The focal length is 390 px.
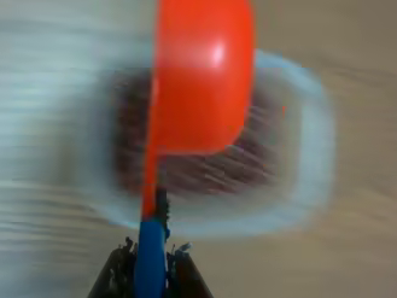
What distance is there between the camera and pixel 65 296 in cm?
29.7

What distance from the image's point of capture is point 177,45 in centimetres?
11.2

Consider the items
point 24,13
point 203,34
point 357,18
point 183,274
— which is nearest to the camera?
point 183,274

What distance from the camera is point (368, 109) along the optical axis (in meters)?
0.385

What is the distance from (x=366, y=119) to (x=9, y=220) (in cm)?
32.6

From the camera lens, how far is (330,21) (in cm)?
36.2

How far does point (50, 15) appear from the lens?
0.904ft

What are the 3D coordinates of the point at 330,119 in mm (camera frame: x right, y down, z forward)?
(119, -27, 370)

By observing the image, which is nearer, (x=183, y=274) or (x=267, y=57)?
(x=183, y=274)

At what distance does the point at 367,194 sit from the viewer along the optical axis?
1.283 feet

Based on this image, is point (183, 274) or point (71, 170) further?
point (71, 170)

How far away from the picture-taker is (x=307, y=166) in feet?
1.198

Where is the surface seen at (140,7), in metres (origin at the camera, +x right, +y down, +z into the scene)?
(-0.046, -0.111, 0.299)

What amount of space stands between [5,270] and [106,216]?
83mm

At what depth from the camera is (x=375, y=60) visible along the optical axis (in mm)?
384

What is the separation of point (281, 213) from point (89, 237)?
168 mm

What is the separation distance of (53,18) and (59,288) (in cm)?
20.4

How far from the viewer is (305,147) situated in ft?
1.191

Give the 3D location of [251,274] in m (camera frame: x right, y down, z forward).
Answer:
(0.045, 0.109, 0.353)

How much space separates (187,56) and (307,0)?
282 mm

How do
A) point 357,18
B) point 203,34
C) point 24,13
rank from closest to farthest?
point 203,34
point 24,13
point 357,18

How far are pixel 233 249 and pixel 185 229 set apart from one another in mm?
48

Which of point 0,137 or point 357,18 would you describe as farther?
point 357,18
